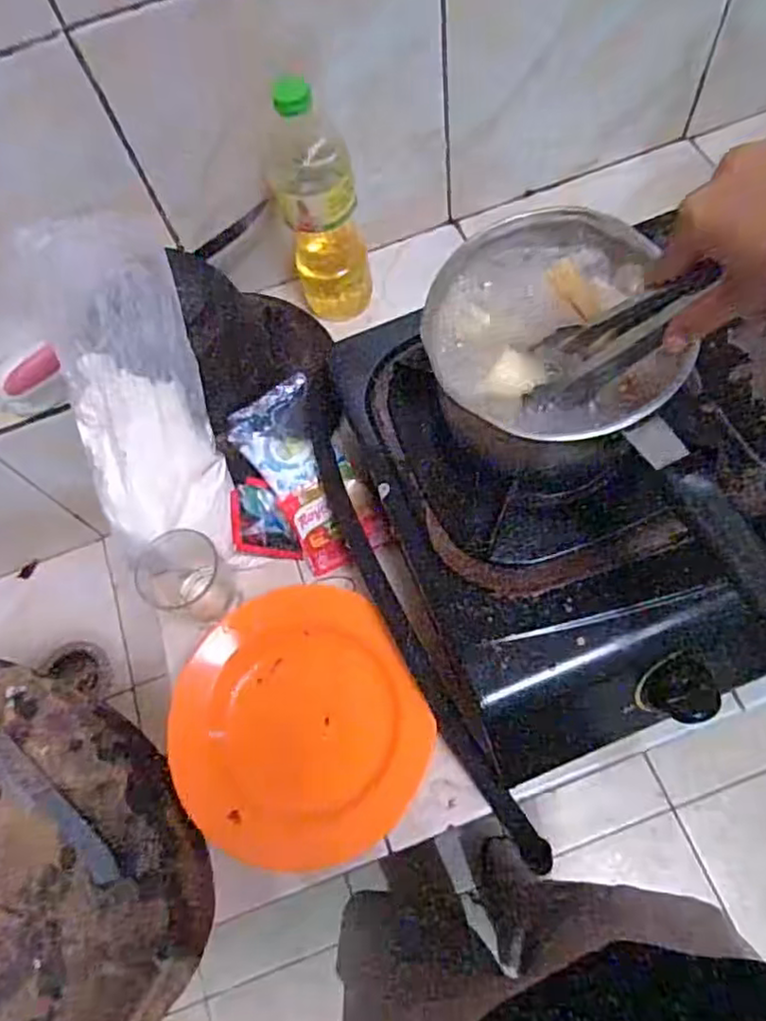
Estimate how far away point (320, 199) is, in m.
0.57
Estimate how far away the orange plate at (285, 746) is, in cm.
52.8
